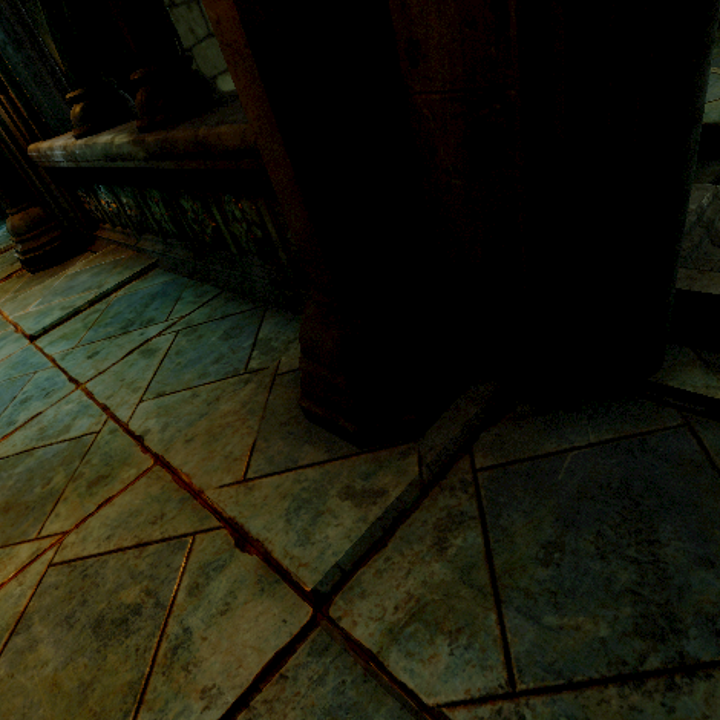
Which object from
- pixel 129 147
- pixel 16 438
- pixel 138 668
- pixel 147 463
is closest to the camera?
pixel 138 668

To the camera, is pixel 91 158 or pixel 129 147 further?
pixel 91 158

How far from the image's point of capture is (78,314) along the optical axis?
10.2 feet

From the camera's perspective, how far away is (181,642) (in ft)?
3.77

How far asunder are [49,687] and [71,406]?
1348 millimetres

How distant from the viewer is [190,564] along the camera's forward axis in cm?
133

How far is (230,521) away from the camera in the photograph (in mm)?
1384

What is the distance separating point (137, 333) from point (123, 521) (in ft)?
4.45

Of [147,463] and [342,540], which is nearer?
[342,540]

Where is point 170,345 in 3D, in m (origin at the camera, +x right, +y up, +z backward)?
(-0.93, 0.05, -2.43)

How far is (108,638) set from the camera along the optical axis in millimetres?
1216

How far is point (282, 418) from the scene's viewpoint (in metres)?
1.67

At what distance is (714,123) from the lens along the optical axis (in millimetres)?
2153

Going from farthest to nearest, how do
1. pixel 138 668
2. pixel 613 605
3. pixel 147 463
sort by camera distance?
pixel 147 463, pixel 138 668, pixel 613 605

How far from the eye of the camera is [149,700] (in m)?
1.05

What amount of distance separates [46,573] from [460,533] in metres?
1.27

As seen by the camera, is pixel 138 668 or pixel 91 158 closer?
pixel 138 668

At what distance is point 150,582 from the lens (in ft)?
4.33

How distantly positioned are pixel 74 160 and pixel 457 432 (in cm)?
308

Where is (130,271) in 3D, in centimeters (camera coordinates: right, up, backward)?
(-153, 56, -336)

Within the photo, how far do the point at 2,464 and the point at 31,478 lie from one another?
0.25 m

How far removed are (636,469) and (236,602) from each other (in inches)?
41.7

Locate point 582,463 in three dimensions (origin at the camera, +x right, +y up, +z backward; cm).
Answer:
(58, -28, -125)
